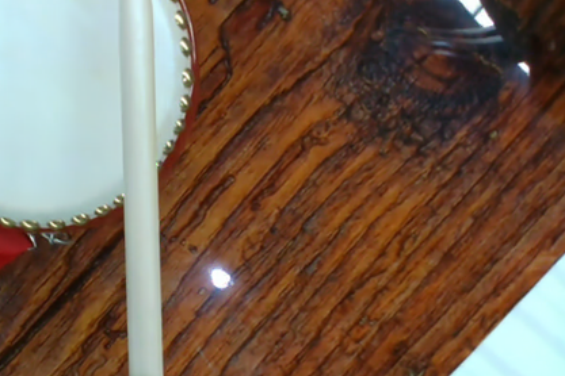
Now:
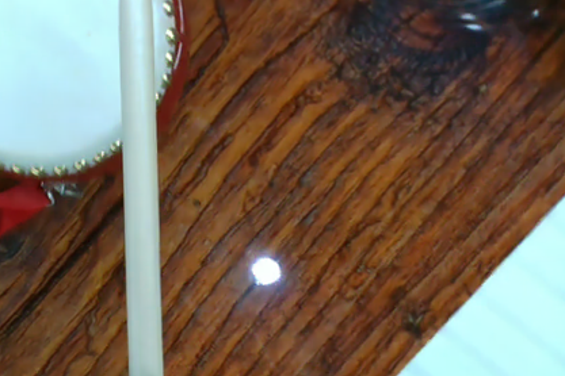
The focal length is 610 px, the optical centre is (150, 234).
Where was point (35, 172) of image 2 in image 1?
[28, 225]
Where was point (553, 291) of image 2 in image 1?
[554, 344]
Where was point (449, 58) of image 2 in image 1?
[460, 102]
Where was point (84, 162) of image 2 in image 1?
[84, 216]
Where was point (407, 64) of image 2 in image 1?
[418, 106]
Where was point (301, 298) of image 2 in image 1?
[300, 352]
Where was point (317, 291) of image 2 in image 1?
[317, 345]
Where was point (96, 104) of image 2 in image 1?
[101, 151]
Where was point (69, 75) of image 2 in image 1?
[71, 117]
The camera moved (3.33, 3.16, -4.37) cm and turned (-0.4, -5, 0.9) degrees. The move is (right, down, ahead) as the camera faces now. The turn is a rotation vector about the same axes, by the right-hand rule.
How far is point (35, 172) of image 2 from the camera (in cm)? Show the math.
Match in image 1: (28, 225)
Lens distortion: small
With the camera's turn undone = (28, 225) rotated by (0.4, 5, -0.9) degrees = (82, 222)
Parallax in y = 222 - 172 = 50 px
Pixels from centre = 222 - 234 = -12 px
Depth = (focal length · move down - pixels from centre · move ahead) / parallax = (610 · 3.16 - (-12) · (-4.37)) / 50 = (1927.6 - 52.44) / 50 = 1875.16 / 50 = 37.5 cm
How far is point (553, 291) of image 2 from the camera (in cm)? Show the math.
Match in image 1: (554, 344)
Lens distortion: small
With the camera's turn undone = (554, 344) rotated by (0.4, 5, -0.9) degrees = (637, 339)
Parallax in x = 637 - 553 = 84 px
Pixels from centre = 637 - 150 = 487 px
Depth = (focal length · move right - pixels from centre · move ahead) / parallax = (610 · 3.33 - 487 · (-4.37)) / 84 = (2031.3 - (-2128.19)) / 84 = 4159.49 / 84 = 49.5 cm
